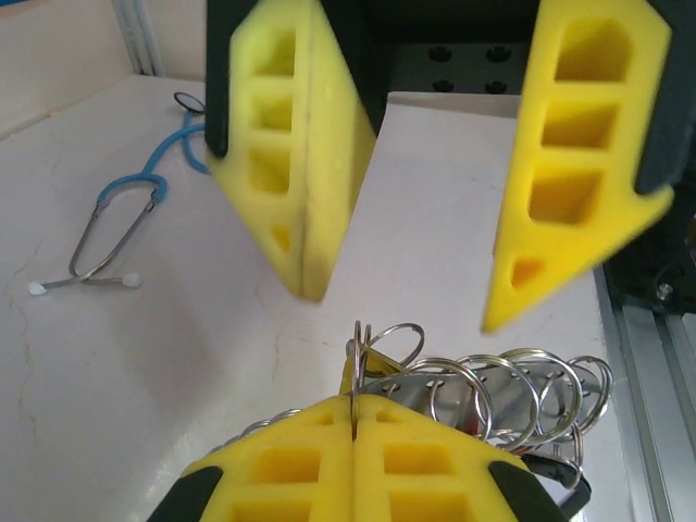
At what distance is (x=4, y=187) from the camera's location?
463mm

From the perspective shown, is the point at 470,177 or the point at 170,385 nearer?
the point at 170,385

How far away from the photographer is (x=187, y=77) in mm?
787

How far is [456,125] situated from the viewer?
1.899 ft

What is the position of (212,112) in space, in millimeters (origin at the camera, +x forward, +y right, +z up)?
(91, -29, 32)

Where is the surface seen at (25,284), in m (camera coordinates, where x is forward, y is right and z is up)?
(0.352, -0.269, -0.020)

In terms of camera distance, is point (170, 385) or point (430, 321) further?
point (430, 321)

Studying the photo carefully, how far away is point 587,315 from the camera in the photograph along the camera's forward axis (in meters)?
0.326

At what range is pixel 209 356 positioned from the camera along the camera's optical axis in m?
0.299

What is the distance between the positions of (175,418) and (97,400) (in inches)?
2.19

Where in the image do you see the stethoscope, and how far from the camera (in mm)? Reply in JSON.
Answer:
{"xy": [147, 190], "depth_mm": 456}

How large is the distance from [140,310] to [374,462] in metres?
0.312

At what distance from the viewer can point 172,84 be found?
70.0cm

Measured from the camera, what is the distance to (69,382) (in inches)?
11.13

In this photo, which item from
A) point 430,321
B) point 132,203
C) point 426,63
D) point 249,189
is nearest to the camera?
point 249,189

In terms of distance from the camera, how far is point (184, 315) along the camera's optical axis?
326 mm

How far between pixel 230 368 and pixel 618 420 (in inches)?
9.92

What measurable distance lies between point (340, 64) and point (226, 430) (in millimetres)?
231
